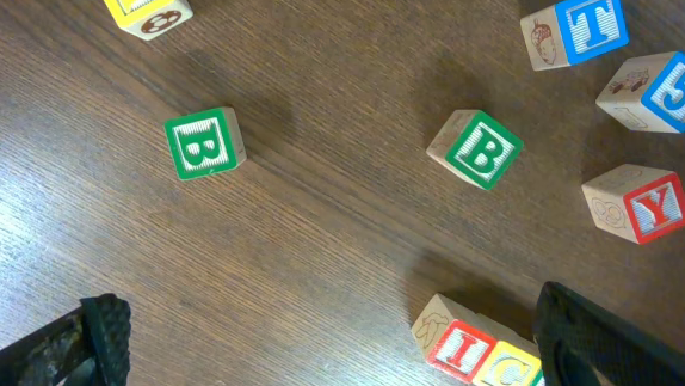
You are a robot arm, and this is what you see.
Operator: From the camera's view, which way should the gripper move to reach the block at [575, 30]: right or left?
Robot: right
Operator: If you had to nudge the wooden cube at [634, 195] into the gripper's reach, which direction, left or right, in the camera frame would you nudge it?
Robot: left
